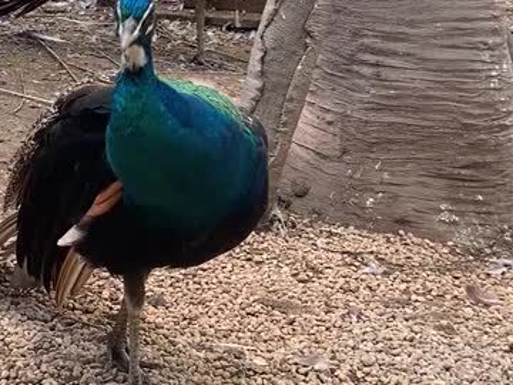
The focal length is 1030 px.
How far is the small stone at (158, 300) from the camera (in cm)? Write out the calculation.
Edges: (147, 300), (166, 300)
True size ≈ 6.8 cm
Apparent size = 166 − 147 = 19 px
Distance from the camera = focal length × true size / apparent size = 1030 × 6.8 / 19 = 368.6 cm
